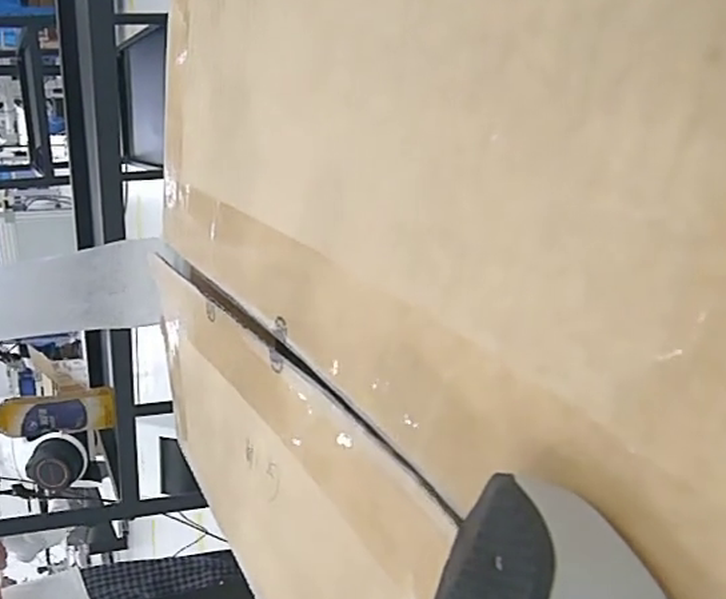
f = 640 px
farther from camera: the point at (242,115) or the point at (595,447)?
point at (242,115)

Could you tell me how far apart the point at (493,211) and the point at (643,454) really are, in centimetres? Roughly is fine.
5

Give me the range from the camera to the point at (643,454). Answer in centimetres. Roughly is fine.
9

